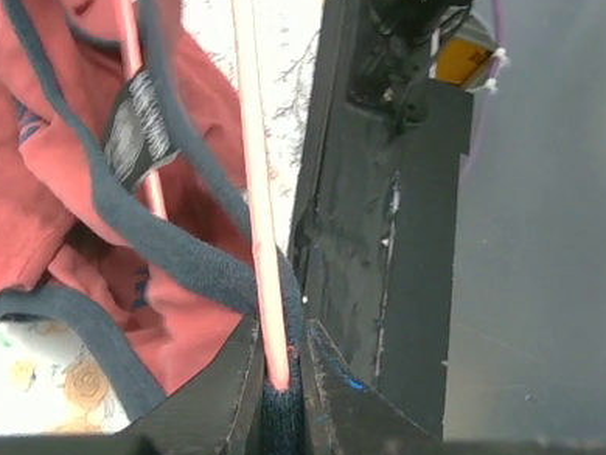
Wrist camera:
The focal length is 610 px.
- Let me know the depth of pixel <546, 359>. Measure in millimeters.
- Looks like 482 mm.
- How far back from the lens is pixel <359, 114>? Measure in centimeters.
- Around 50.5 cm.
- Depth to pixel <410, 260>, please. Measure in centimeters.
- Roughly 47.3 cm.
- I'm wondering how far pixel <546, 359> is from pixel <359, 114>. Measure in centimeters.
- 24.7 cm
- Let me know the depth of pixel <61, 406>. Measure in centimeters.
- It's about 36.1 cm away.
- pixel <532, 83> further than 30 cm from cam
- yep
